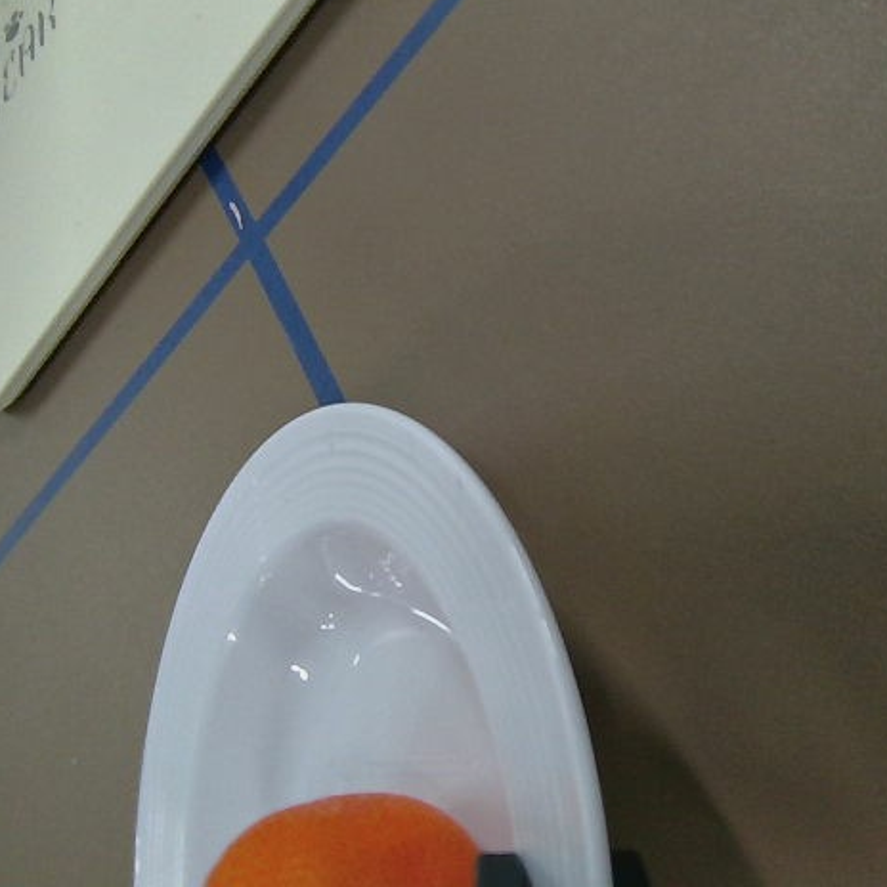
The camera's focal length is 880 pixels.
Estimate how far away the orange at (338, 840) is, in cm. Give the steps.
True size ≈ 5.0 cm
Endpoints: (236, 840), (471, 840)
Size in the image = 471 - 236 = 235 px
Distance = focal length * true size / size in the image = 880 * 5.0 / 235 = 18.7 cm
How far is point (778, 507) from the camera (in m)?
0.207
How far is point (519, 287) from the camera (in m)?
0.263
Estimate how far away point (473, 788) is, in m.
0.208
